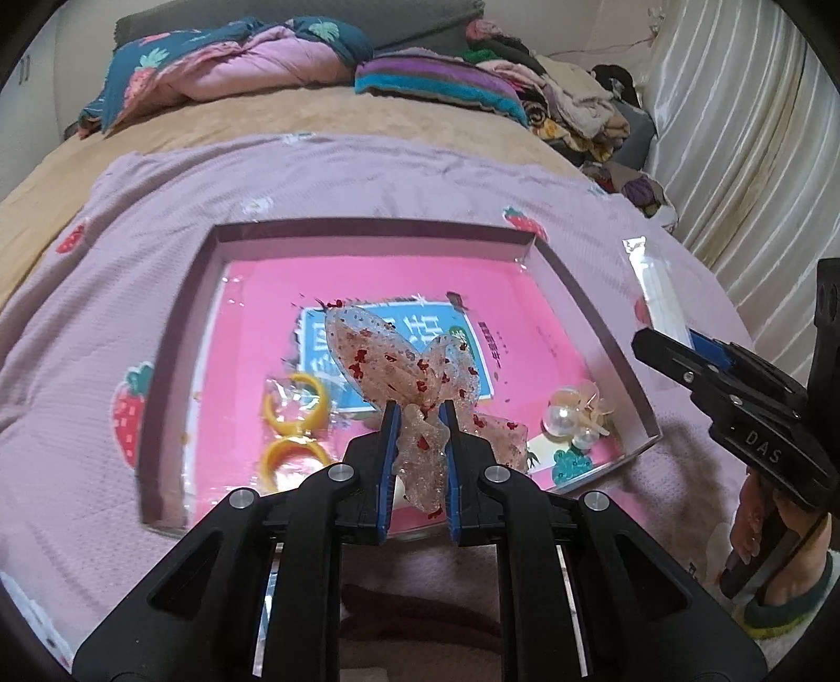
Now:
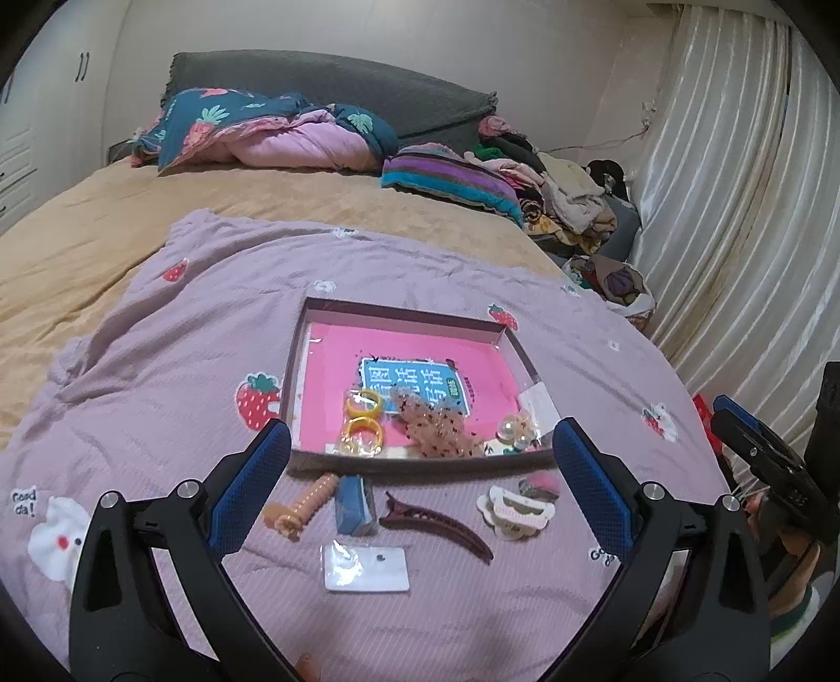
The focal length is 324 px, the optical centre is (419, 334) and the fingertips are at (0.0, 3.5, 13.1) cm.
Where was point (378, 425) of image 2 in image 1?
[318, 445]
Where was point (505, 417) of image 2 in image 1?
[555, 395]
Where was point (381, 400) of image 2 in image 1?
[329, 388]
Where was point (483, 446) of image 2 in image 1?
[523, 450]
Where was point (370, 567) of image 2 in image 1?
out of view
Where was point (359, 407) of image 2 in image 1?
[289, 409]
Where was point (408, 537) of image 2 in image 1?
[391, 651]
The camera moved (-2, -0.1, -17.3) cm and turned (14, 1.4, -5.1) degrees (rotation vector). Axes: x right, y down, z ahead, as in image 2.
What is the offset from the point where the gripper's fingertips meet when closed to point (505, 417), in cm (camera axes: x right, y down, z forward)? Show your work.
In image 1: (555, 395)
Lens distortion: small
With the camera's turn undone = (555, 395) rotated by (-14, -1.4, 5.1) degrees = (547, 494)
Shift in y = 494 - 417 = 77 px
Pixels from centre = 494 - 334 = 160 px
Depth = (focal length × move down - pixels from centre × move ahead) / shift = (324 × (-0.1) - 160 × (-17.3)) / 77 = (-32.4 - (-2768)) / 77 = 2735.6 / 77 = 35.5 cm
Right of the camera ≈ 10.0 cm
Down from the camera ≈ 9.6 cm
Offset = (right, down, depth) - fingertips = (10.0, 9.6, 35.5) - (0.0, 3.5, 13.1) = (10.0, 6.1, 22.4) cm
Between the fingers? no
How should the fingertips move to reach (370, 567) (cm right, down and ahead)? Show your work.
In image 1: out of view, so can't triangulate
Estimated depth ≈ 20.2 cm
Right of the camera ≈ -3.8 cm
Down from the camera ≈ 18.1 cm
Offset = (right, down, depth) - fingertips = (-3.8, 18.1, 20.2) - (0.0, 3.5, 13.1) = (-3.8, 14.6, 7.1) cm
Between the fingers? no
